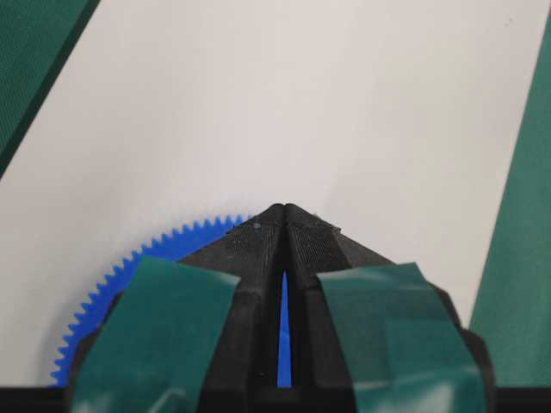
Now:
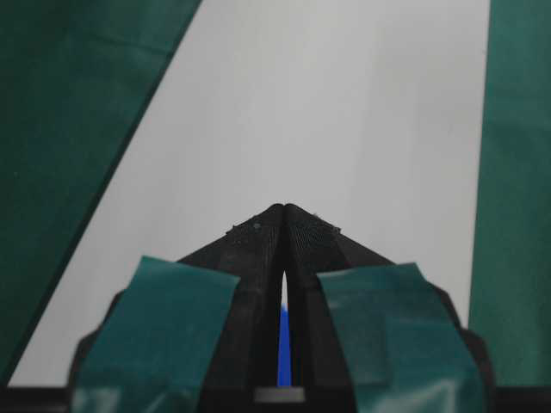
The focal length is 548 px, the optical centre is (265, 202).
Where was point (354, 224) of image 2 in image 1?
[384, 137]
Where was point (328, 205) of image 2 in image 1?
[357, 108]
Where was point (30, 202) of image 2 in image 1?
out of view
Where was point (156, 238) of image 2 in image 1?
[144, 122]
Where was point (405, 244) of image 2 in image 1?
[439, 171]
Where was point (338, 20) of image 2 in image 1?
out of view
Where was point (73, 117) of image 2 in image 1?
out of view
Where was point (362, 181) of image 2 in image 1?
[403, 83]
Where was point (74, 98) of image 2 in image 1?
out of view
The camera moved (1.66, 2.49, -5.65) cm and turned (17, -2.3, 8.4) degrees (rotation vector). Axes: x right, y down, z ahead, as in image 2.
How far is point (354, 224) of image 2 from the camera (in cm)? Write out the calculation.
Same point in image 1: (384, 137)
Lens distortion: small
With the camera's turn undone = (384, 137) rotated by (-17, 2.3, -8.4) degrees = (409, 282)
Parallax in y = 282 - 224 = 58 px
Pixels from centre = 282 - 202 = 80 px
Depth = (focal length * move down - pixels from centre * move ahead) / parallax = (548 * 2.49 - 80 * (-5.65)) / 58 = (1364.52 - (-452)) / 58 = 1816.52 / 58 = 31.3 cm
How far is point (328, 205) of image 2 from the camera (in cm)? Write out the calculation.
Same point in image 1: (357, 108)
Lens distortion: small
With the camera's turn undone = (357, 108) rotated by (-17, 2.3, -8.4) degrees = (376, 257)
Parallax in y = 257 - 205 = 52 px
Pixels from centre = 257 - 202 = 55 px
Depth = (focal length * move down - pixels from centre * move ahead) / parallax = (548 * 2.49 - 55 * (-5.65)) / 52 = (1364.52 - (-310.75)) / 52 = 1675.27 / 52 = 32.2 cm
